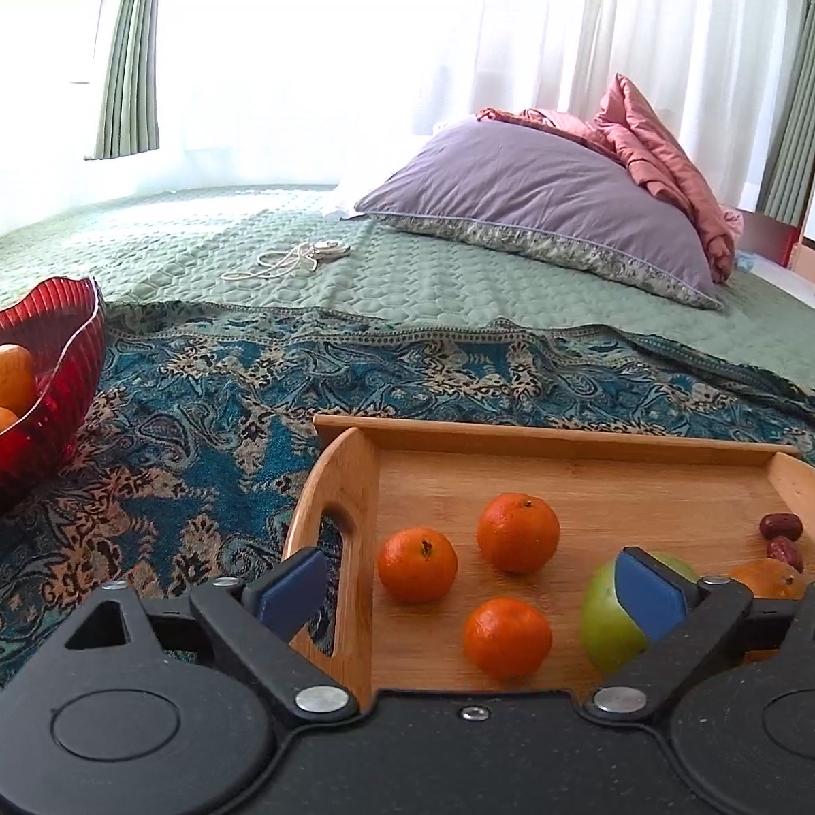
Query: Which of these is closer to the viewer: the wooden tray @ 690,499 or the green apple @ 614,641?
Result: Pretty sure it's the green apple.
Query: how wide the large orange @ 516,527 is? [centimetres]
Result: 4.0 cm, roughly.
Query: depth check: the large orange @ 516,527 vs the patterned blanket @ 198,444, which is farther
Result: The patterned blanket.
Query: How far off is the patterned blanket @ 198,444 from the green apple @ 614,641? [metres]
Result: Roughly 0.267 m.
